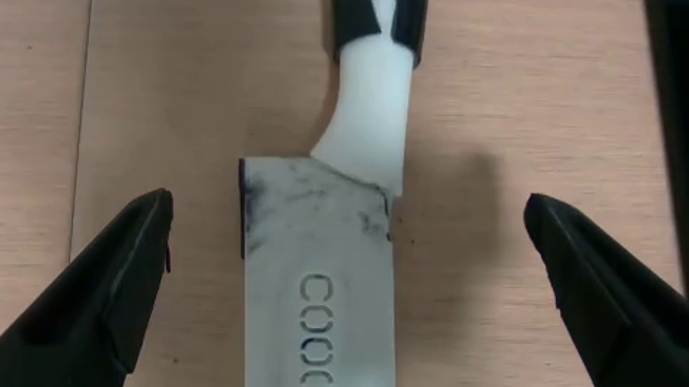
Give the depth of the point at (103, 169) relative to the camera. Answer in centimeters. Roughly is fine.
About 16 centimeters.
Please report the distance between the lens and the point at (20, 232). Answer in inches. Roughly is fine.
Approximately 6 inches.
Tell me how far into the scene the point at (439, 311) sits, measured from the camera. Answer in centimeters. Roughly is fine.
It's 17 centimeters away.
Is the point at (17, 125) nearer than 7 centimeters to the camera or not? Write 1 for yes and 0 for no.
0
